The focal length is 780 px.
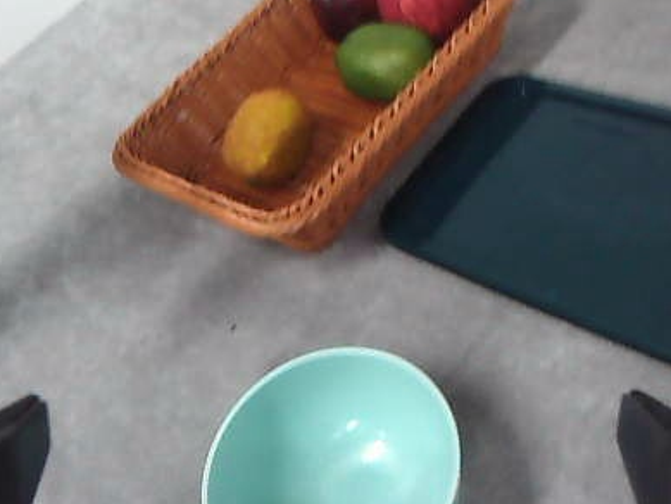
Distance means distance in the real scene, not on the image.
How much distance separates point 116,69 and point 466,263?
435 millimetres

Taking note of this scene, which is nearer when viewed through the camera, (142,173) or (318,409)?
(318,409)

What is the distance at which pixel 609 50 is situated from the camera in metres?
0.539

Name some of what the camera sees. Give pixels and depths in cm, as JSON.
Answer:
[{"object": "golden oval fruit", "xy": [268, 132], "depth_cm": 51.1}, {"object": "basket", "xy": [321, 206], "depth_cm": 44.8}, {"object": "green fruit", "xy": [383, 61], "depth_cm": 52.1}, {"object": "plate", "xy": [628, 235], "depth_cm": 43.7}, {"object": "mint-teal bowl", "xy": [332, 478], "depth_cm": 39.7}]

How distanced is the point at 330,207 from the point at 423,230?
0.203 feet

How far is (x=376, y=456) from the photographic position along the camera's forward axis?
0.395 meters

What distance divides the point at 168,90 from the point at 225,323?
0.188 m

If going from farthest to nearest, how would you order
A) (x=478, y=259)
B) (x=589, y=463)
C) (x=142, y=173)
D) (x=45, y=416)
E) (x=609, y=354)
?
(x=142, y=173), (x=478, y=259), (x=609, y=354), (x=589, y=463), (x=45, y=416)

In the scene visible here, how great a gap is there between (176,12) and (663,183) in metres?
0.510

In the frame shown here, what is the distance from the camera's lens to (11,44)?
57.96 inches

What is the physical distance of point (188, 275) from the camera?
0.532m

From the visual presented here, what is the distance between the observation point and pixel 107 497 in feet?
1.451

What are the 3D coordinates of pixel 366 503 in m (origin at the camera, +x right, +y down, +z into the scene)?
(0.015, 0.123, 0.386)

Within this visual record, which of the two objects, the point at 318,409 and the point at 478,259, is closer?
the point at 318,409

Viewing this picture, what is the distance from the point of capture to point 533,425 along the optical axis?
0.391m

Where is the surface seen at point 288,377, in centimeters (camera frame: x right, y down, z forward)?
(-2.4, 6.3, 39.5)

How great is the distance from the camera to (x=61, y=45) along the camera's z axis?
0.799 metres

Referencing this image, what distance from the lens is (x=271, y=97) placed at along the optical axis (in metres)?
0.528
